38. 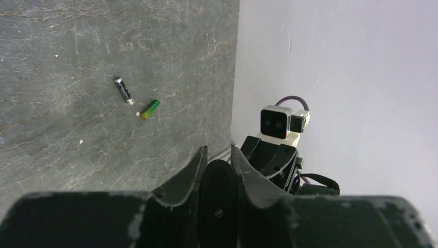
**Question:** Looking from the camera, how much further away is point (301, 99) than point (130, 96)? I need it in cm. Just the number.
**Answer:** 42.3

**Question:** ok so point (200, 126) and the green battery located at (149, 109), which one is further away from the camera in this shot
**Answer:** point (200, 126)

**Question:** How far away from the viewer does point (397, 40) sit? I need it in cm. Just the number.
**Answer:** 63.0

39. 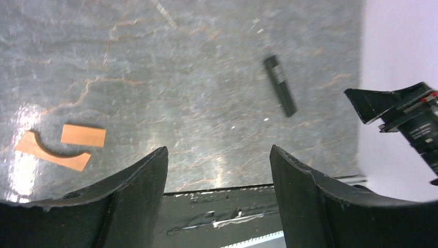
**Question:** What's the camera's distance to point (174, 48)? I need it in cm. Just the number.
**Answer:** 39.2

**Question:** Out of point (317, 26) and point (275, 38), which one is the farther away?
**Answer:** point (317, 26)

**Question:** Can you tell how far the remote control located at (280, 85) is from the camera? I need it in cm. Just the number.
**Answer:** 54.4

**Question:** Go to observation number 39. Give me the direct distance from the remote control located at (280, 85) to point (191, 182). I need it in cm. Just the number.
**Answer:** 31.4

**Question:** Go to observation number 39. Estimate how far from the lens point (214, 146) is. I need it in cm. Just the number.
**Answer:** 43.9

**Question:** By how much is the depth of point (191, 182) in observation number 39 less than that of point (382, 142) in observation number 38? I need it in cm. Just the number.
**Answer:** 26.9

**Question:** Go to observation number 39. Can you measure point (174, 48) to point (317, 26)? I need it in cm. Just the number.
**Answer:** 45.9

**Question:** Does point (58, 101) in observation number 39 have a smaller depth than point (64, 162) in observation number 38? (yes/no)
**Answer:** No.

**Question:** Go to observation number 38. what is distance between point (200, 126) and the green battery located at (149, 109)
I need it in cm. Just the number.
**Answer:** 21.0

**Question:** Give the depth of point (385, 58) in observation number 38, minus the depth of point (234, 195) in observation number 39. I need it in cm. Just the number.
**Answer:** 17.8

